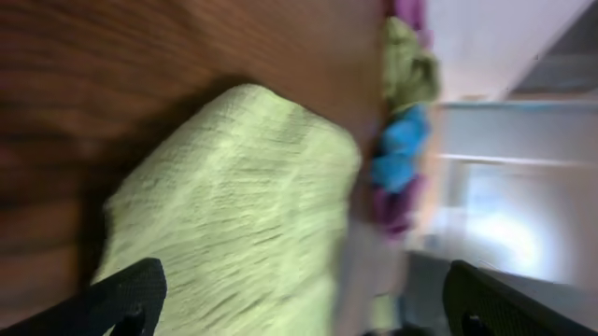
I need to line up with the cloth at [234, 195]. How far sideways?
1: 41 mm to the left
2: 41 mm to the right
1: 41 mm to the left
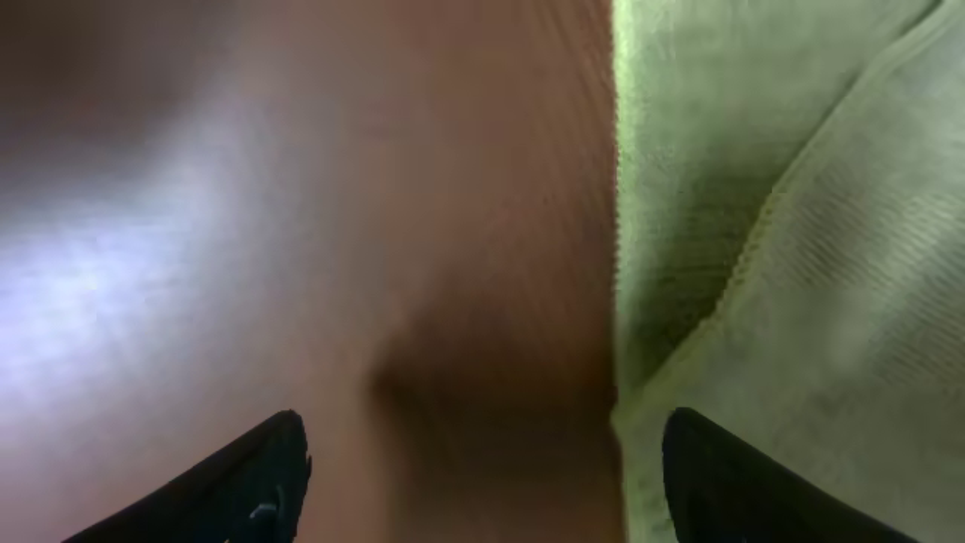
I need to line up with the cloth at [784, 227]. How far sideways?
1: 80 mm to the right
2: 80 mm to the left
1: 80 mm to the right
